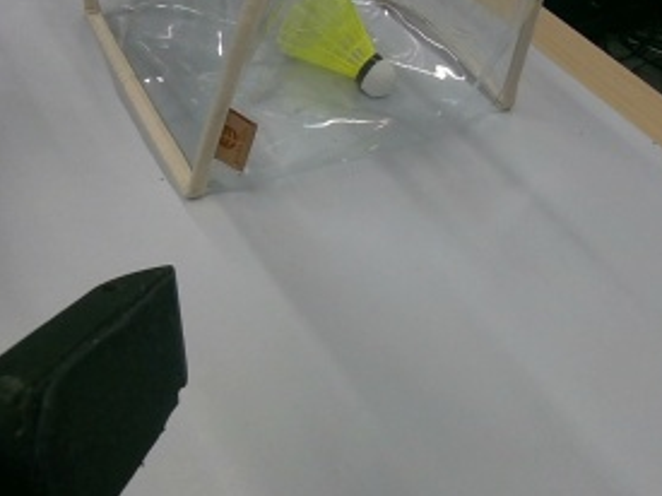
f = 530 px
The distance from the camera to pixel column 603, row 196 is 33.8 cm.
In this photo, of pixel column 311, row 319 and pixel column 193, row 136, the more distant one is pixel column 193, row 136.
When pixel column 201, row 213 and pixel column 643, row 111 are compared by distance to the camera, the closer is pixel column 201, row 213.
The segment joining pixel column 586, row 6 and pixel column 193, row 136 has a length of 172.5 cm.
